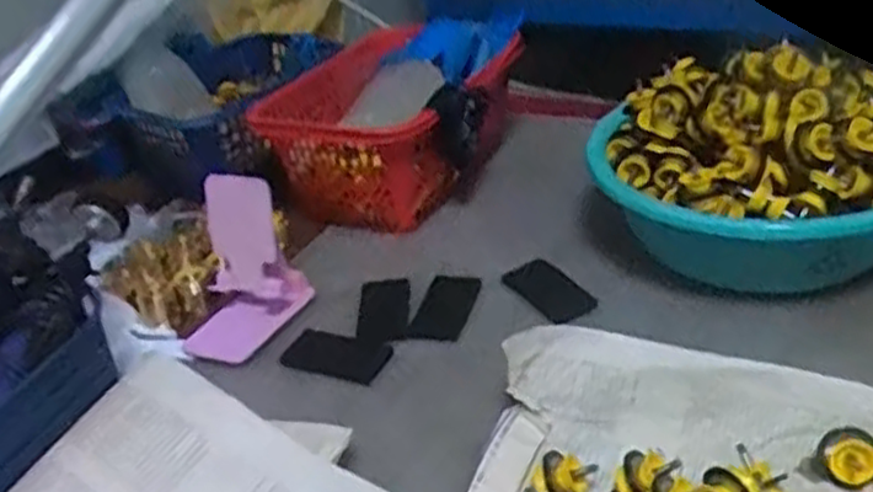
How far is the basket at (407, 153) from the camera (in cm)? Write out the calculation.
Opposite edges: (247, 124), (506, 124)
True size ≈ 26.9 cm
Size in the image = 506 − 247 = 259 px
Focal length ≈ 880 px
Distance from the camera = focal length × true size ÷ size in the image = 880 × 26.9 ÷ 259 = 91.4 cm
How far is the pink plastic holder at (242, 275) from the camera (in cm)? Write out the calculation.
Opposite edges: (261, 179), (236, 364)
True size ≈ 14.8 cm
Size in the image = √((261 − 236)² + (364 − 179)²) = 187 px
Distance from the camera = focal length × true size ÷ size in the image = 880 × 14.8 ÷ 187 = 69.6 cm
